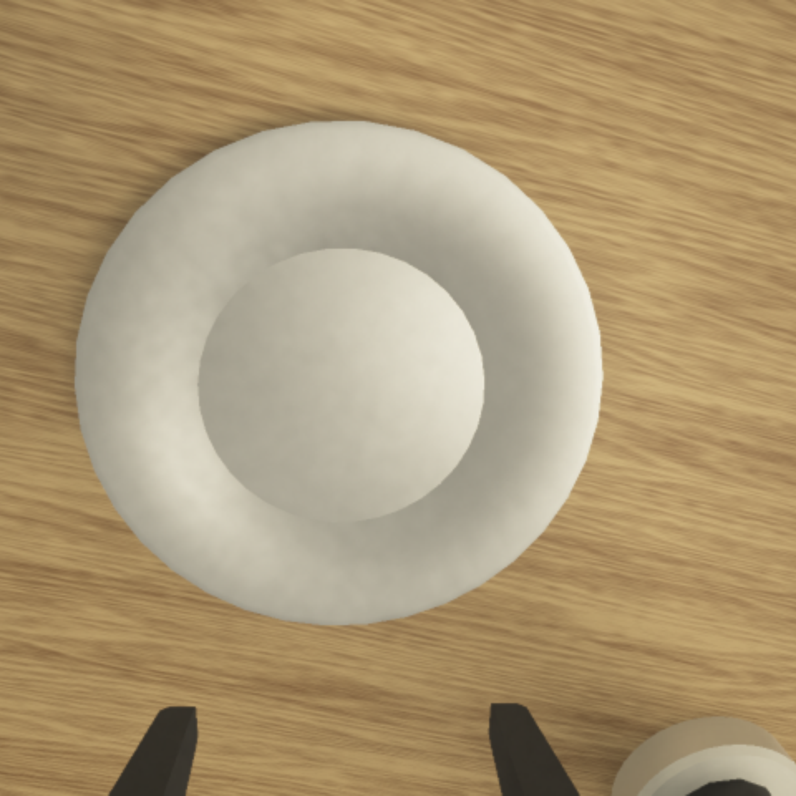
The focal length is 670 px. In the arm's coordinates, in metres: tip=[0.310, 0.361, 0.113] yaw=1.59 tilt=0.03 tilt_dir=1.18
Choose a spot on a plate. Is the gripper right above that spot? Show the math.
Plate: at (339, 373)
Spot straight below the gripper: (334, 410)
Gap right in the picture ≈ 0.002 m
Gap up in the picture ≈ 0.015 m
Picture right, in the arm's axes = (cos(yaw), sin(yaw)) = (cos(1.59), sin(1.59)) = (-0.019, 1.000)
Picture up, in the arm's axes = (-sin(yaw), cos(yaw)) = (-1.000, -0.019)
Move = gap right × picture right + gap up × picture up = 0.002 × (-0.019, 1.000) + 0.015 × (-1.000, -0.019) = (-0.015, 0.002) m
New position = tip + move = (0.310, 0.361) + (-0.015, 0.002) = (0.295, 0.363) m
Length of the move = √((-0.015)² + 0.002²) = 0.015 m
Lined up (within 0.02 m)? 0.015 < 0.02, so yes
